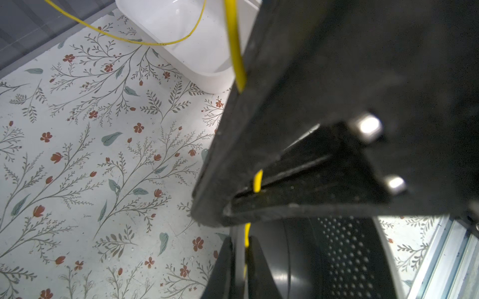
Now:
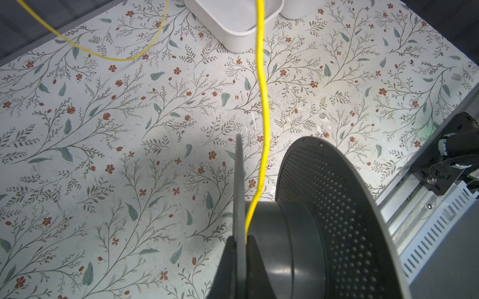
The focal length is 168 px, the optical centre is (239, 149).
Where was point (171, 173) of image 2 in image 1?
[141, 284]
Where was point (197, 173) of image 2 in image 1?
[180, 276]
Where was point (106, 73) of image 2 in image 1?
[37, 145]
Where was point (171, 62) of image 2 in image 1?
[130, 117]
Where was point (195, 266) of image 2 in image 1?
out of view
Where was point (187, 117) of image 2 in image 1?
[158, 193]
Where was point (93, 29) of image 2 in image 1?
[16, 85]
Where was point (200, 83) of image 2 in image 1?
[172, 140]
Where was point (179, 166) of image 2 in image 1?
[153, 270]
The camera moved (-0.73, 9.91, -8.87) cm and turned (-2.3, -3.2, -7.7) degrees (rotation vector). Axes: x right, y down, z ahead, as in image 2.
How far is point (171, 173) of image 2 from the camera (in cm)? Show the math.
Same point in image 1: (141, 284)
Lens distortion: small, but non-square pixels can throw off triangulation
Depth ≈ 32.9 cm
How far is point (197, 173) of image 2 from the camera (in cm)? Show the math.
Same point in image 1: (180, 276)
Lens distortion: small, but non-square pixels can throw off triangulation
Depth ≈ 33.1 cm
